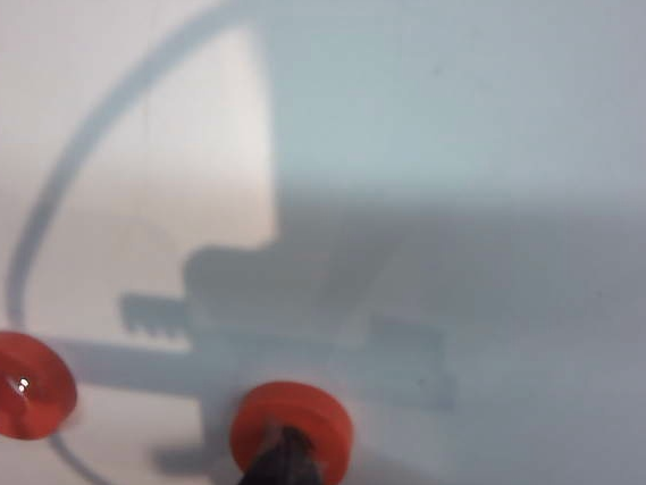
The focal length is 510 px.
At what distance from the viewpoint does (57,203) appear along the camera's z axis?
9.1cm

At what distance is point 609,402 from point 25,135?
0.110 m

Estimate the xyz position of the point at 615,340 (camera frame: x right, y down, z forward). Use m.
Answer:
(0.049, 0.016, 0.085)

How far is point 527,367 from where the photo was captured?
0.294 feet

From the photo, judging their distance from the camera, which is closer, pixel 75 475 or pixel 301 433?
pixel 301 433

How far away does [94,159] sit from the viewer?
0.086 meters

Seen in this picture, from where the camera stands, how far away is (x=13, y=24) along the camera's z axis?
81mm

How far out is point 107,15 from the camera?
0.079 meters

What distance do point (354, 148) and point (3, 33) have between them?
58 mm

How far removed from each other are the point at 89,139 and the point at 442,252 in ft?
0.196

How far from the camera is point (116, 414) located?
0.363 ft

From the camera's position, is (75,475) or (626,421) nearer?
(626,421)

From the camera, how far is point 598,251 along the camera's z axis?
0.080 m

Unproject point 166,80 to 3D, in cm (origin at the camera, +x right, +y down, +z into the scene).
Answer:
(-2.3, -2.4, 7.8)

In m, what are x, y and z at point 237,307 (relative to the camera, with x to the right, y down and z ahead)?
(-0.015, 0.012, 0.094)

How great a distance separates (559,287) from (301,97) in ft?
0.168

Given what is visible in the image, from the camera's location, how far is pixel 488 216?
0.259ft

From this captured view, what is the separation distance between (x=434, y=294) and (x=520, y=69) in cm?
3.7

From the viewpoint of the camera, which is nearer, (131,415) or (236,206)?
(236,206)

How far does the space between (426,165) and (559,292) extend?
0.031 metres

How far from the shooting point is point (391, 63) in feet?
0.240
